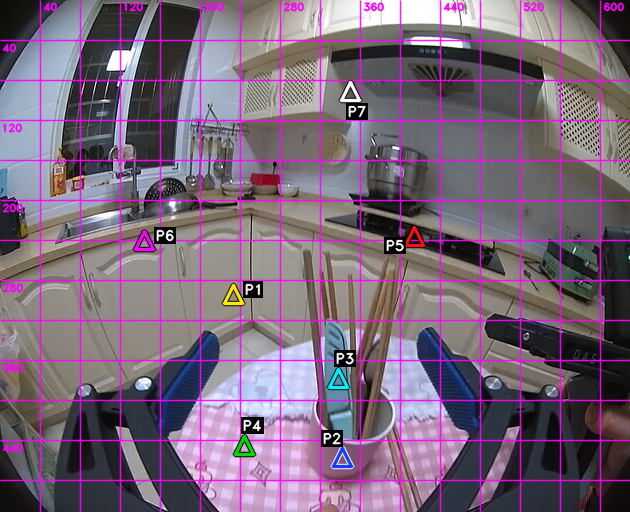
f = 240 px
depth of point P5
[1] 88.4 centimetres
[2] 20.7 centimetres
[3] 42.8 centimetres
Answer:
1
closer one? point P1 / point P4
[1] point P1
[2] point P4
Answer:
2
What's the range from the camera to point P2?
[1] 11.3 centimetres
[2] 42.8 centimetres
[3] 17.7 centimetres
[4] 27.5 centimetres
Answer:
3
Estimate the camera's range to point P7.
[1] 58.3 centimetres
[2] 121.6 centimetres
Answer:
2
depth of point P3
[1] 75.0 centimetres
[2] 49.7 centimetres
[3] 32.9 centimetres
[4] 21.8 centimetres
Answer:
4
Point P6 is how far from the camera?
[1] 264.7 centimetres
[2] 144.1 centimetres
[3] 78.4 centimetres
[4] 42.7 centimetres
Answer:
3
